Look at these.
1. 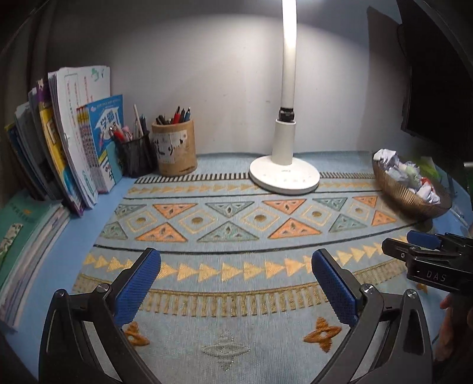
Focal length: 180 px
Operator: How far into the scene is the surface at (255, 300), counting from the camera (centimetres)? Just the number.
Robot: 17.5
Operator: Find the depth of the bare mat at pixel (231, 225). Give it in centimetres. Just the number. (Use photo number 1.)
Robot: 27.4
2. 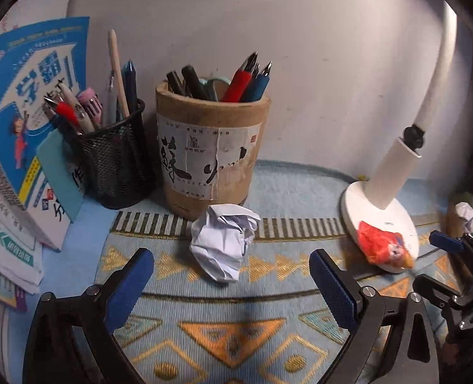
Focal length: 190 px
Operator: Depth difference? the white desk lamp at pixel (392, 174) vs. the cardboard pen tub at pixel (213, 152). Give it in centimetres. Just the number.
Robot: 5.8
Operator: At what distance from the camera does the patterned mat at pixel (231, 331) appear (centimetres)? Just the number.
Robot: 12.2
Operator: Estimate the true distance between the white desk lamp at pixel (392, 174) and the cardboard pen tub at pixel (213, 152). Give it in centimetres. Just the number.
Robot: 23.0
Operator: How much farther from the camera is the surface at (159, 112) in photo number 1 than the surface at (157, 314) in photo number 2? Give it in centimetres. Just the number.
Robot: 27.4
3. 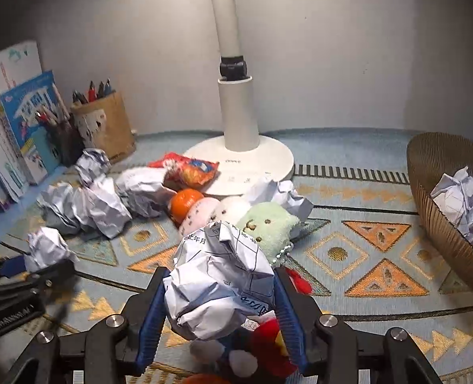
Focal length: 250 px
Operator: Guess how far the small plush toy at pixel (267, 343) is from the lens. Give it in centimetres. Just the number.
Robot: 12.3
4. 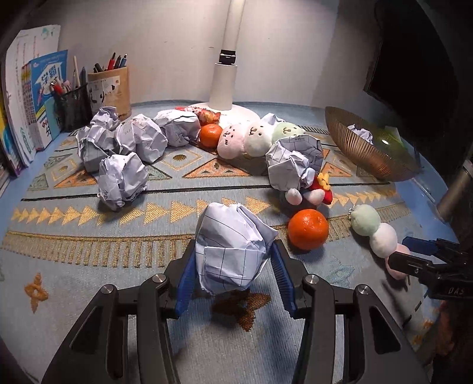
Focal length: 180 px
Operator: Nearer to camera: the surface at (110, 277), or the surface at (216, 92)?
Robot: surface at (110, 277)
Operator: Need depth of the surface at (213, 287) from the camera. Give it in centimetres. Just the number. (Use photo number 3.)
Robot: 9.6
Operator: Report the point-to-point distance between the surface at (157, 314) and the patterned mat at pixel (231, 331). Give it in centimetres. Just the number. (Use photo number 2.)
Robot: 6.0
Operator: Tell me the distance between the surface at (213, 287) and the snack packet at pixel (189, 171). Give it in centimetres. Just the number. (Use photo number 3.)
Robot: 18.7
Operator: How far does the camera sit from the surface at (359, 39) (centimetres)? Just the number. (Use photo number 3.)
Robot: 27.7
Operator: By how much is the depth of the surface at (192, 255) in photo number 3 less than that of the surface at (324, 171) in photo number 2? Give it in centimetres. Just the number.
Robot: 16.8
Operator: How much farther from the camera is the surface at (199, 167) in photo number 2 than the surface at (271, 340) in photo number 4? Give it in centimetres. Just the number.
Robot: 4.4
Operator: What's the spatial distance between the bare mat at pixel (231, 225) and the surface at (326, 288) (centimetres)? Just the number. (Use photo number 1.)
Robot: 19.7
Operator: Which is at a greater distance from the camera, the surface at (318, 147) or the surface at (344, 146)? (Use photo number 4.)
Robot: surface at (344, 146)
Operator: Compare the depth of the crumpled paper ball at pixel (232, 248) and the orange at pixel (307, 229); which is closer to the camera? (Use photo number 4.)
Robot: crumpled paper ball
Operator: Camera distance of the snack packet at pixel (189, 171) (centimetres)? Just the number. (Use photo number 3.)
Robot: 26.7
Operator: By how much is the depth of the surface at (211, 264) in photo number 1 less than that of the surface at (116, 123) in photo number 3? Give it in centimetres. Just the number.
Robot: 15.3
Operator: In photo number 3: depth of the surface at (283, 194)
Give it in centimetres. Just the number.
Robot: 20.2
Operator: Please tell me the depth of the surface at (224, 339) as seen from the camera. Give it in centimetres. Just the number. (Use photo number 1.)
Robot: 13.7
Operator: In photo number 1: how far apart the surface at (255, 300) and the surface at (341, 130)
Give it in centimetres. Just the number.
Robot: 48.9
